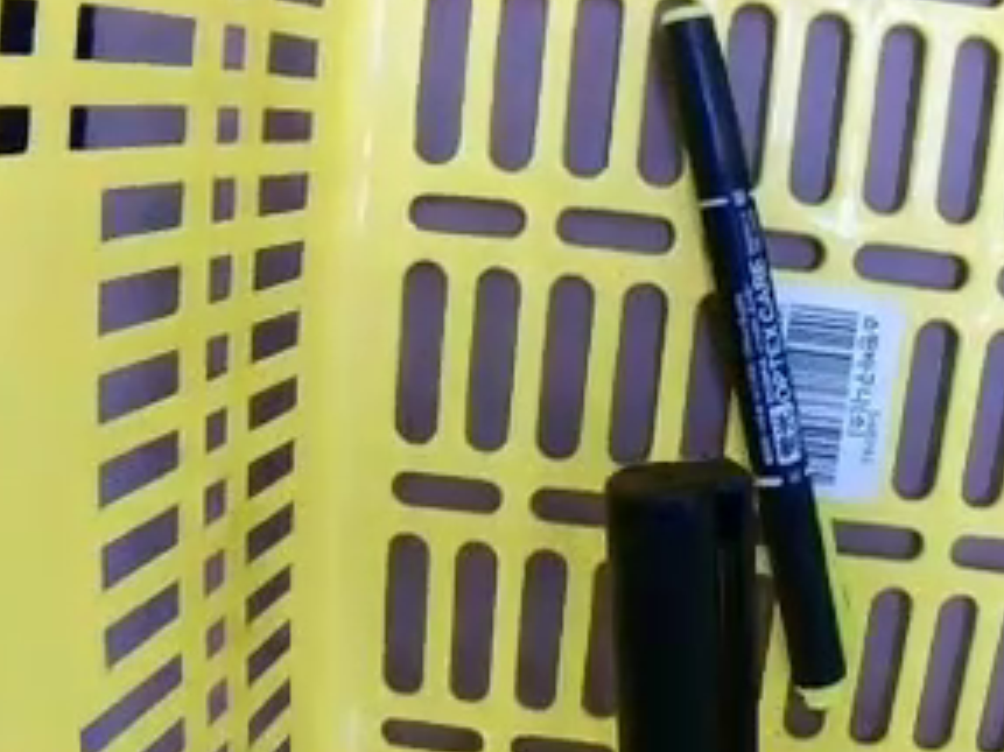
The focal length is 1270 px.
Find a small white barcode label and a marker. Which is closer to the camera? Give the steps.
Small white barcode label: pixel (844, 337), depth ≈ 23.1 cm
Marker: pixel (690, 40), depth ≈ 20.8 cm
Compare the depths: 20.8 < 23.1
Closer to the camera: marker
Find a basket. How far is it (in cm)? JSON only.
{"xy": [117, 271], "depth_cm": 15.5}
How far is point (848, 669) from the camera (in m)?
0.25
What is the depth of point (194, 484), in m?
0.19
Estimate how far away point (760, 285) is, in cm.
22.0
